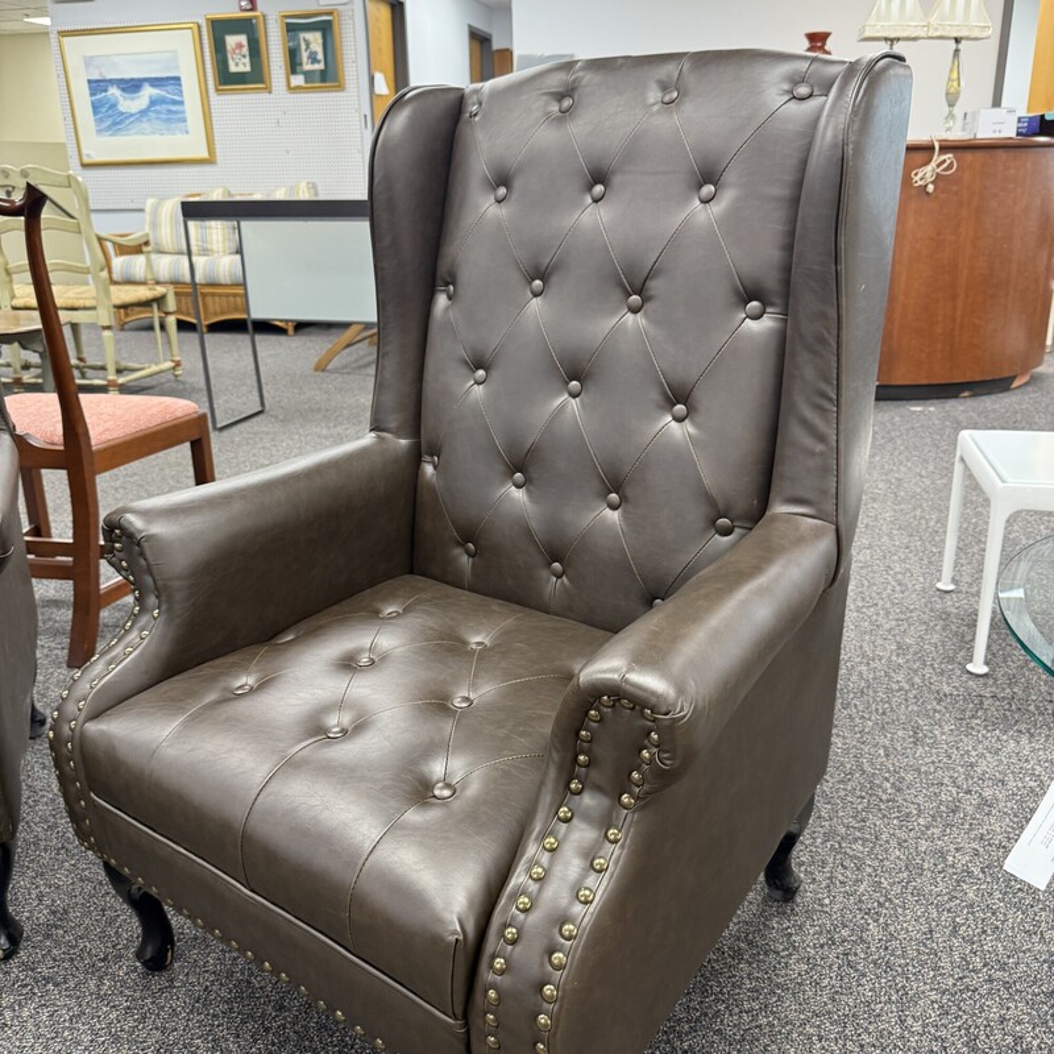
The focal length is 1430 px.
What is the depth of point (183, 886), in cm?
141.8
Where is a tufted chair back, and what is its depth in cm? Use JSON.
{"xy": [619, 324], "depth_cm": 160.6}
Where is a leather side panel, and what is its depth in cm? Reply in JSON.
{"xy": [407, 241], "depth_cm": 175.0}
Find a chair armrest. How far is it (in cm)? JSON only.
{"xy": [253, 557], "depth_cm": 158.8}
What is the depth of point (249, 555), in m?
1.583
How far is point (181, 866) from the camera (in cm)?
141.1
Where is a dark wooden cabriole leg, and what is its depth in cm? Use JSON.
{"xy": [148, 921], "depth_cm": 156.7}
